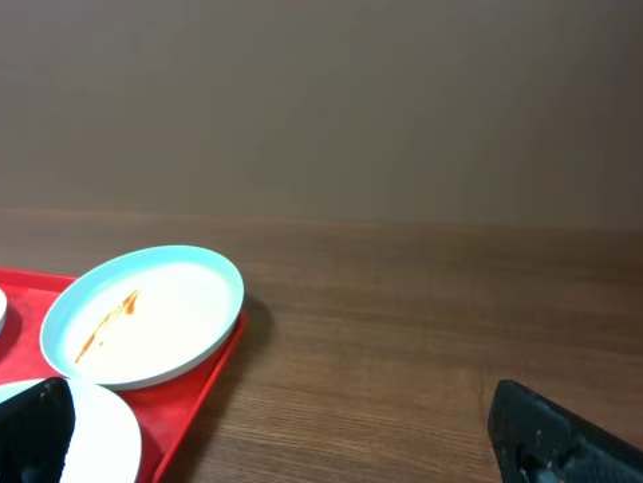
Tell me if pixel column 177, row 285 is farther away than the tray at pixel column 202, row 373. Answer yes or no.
yes

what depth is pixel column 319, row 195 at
614 mm or so.

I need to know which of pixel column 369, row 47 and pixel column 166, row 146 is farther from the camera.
Pixel column 166, row 146 is farther.

